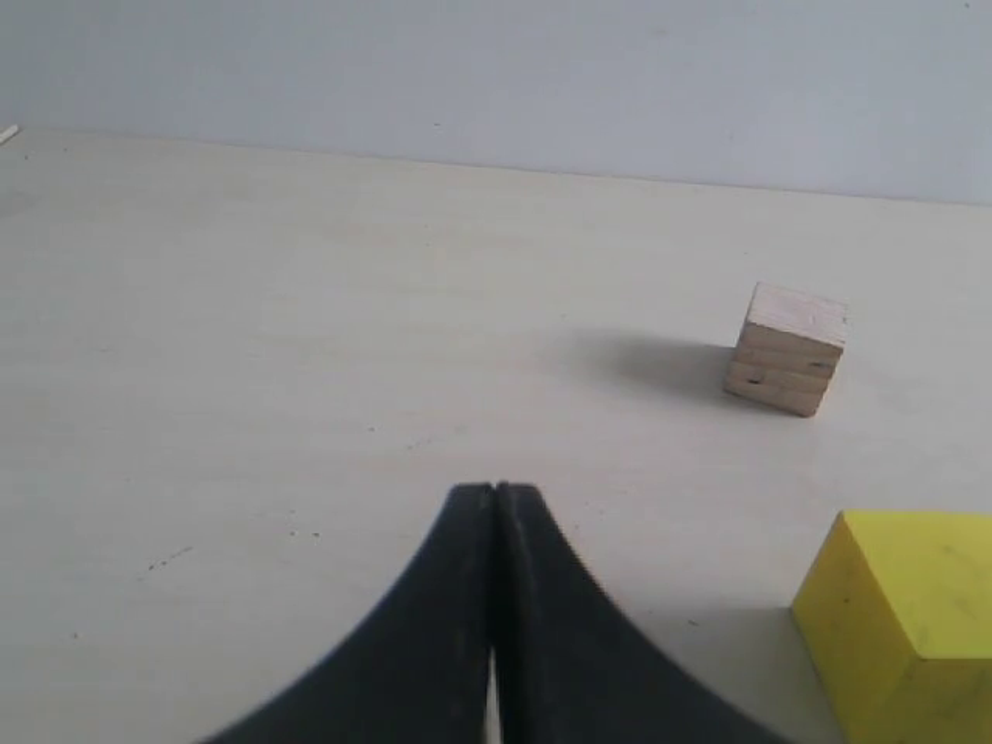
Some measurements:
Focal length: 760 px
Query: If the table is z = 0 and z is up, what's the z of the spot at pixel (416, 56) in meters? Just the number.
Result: 0.090
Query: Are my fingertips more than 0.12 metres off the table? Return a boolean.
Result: True.
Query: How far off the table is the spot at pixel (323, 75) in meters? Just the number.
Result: 0.068
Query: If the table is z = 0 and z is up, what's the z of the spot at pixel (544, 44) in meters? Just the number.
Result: 0.107
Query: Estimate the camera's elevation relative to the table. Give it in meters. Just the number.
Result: 0.266
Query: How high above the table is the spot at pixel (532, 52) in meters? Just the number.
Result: 0.101
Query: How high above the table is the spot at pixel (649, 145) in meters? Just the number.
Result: 0.032
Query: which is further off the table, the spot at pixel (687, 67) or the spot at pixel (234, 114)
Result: spot at pixel (687, 67)
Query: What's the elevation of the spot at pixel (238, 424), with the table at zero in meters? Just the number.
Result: 0.000
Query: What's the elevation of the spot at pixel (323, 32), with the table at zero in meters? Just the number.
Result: 0.101
